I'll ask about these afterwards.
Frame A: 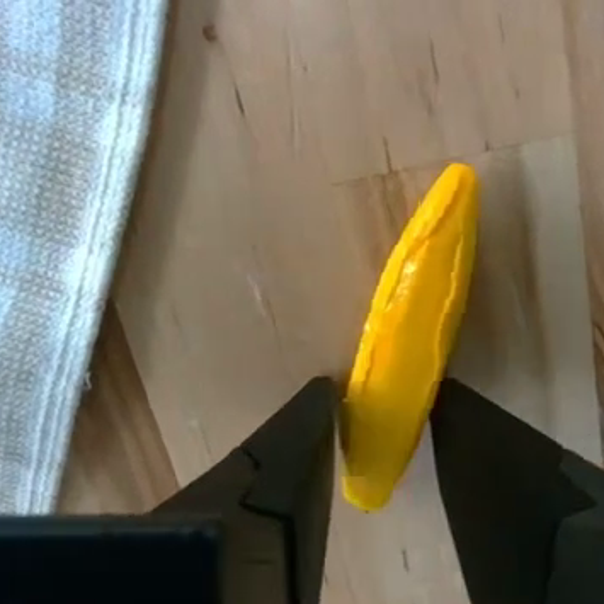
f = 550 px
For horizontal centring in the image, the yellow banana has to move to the left.
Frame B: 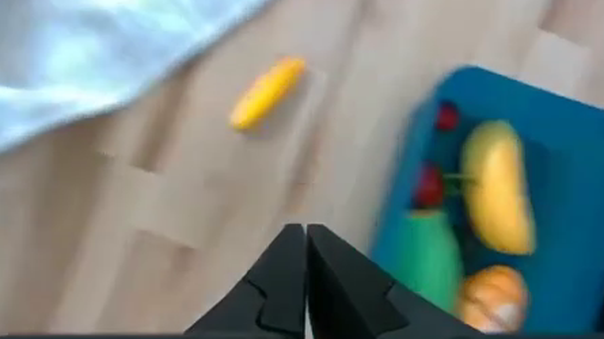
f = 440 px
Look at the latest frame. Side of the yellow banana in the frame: right.
